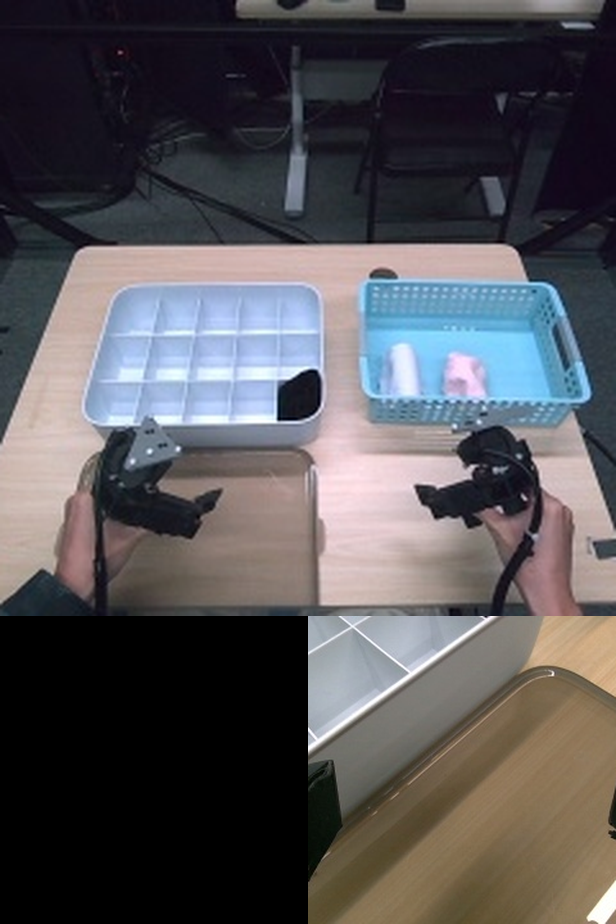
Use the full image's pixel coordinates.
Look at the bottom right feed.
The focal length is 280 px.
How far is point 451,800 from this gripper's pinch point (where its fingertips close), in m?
0.069

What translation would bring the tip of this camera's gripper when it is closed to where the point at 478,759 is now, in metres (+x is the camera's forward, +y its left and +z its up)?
(0.078, -0.004, 0.015)

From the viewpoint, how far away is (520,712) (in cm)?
20.8

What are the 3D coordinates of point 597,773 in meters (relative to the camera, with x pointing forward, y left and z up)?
(0.185, -0.089, -0.002)

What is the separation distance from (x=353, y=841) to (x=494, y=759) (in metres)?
0.105

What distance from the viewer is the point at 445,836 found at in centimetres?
17.0

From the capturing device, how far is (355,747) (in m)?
0.130

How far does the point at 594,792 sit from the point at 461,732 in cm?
9.7

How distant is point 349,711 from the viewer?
0.211m

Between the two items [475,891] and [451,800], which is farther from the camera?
[451,800]

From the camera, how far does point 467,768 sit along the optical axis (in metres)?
0.189

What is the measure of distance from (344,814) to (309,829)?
10.1 cm

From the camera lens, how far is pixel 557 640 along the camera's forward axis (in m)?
0.241

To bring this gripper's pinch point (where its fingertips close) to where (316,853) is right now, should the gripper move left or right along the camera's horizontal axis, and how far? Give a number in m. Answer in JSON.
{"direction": "left", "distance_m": 0.047}

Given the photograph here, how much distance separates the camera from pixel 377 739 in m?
0.139

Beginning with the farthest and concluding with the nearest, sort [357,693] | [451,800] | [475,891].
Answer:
[357,693]
[451,800]
[475,891]

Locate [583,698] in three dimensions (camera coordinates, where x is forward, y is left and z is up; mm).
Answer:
(212, -92, 54)

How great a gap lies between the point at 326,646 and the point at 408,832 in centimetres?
12.6

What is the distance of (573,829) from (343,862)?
0.457 ft

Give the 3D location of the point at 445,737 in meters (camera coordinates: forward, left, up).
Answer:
(0.196, 0.011, 0.023)

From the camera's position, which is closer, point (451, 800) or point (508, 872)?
point (508, 872)

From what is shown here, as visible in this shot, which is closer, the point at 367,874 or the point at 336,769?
the point at 336,769

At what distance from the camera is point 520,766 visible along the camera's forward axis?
0.619 feet

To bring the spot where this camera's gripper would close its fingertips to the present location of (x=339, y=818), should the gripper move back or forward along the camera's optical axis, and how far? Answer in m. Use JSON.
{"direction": "back", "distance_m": 0.027}

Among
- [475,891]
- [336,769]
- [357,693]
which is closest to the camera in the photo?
[336,769]

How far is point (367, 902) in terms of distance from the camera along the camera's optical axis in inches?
6.10

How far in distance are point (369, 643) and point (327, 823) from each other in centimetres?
12.8
